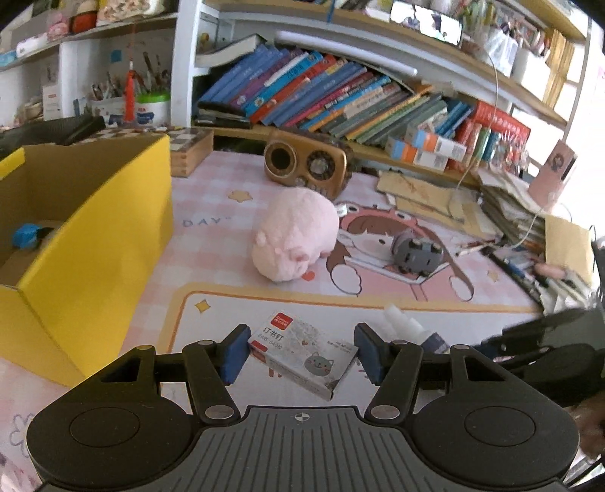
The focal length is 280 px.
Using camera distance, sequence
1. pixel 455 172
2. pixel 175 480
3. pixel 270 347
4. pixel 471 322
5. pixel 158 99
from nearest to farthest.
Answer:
pixel 175 480 < pixel 270 347 < pixel 471 322 < pixel 158 99 < pixel 455 172

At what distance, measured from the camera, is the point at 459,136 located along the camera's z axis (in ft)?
1.85

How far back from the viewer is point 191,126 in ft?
1.68

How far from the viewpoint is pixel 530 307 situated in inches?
12.56

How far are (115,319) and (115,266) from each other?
41 mm

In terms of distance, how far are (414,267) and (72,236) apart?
330mm

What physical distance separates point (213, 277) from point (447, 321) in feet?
0.82

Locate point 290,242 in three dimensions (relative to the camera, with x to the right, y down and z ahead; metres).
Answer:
(-0.011, -0.016, 0.237)

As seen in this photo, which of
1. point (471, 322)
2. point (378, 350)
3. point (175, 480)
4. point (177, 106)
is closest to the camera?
point (175, 480)

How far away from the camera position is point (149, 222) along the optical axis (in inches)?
9.01

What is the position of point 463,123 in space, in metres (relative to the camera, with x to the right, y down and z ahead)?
(0.390, -0.336, 0.547)

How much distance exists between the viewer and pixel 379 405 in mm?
62

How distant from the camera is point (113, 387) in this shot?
0.06 metres

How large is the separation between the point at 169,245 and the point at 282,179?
21.2 cm

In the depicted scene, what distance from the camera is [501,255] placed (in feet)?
1.31

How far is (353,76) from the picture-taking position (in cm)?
49.9

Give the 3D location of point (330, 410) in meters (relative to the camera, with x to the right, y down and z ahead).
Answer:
(0.006, 0.035, 0.060)

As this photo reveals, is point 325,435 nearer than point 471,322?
Yes

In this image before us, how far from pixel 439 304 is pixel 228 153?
457mm

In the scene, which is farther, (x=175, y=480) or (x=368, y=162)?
(x=368, y=162)

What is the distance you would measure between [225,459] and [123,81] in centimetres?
91.7

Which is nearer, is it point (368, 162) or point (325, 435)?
point (325, 435)

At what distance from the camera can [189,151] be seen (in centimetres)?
40.0
